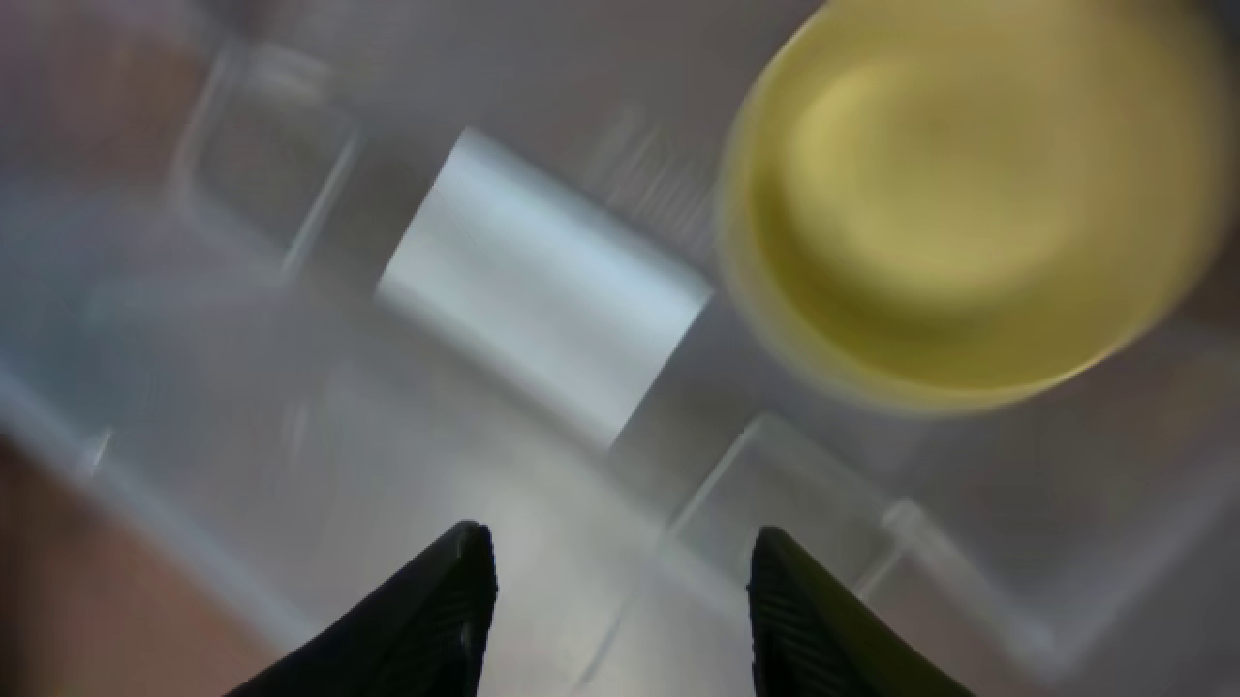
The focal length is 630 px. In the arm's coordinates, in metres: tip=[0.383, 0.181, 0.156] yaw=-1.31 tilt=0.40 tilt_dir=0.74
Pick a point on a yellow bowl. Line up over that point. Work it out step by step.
Yellow bowl: pixel (975, 202)
Spot straight below the gripper: (692, 400)
Offset right in the picture: about 0.099 m
Offset up in the picture: about 0.077 m
Picture right, in the arm's axes = (cos(yaw), sin(yaw)) = (cos(-1.31), sin(-1.31)) = (0.258, -0.966)
Picture up, in the arm's axes = (-sin(yaw), cos(yaw)) = (0.966, 0.258)
Move = offset right * picture right + offset up * picture up = 0.099 * (0.258, -0.966) + 0.077 * (0.966, 0.258) = (0.100, -0.076) m
Target = tip + move = (0.383, 0.181) + (0.100, -0.076) = (0.483, 0.105) m
Distance to move = sqrt(0.100^2 + (-0.076)^2) = 0.126 m
Lined up already (within 0.02 m)? 0.126 >= 0.02, so no
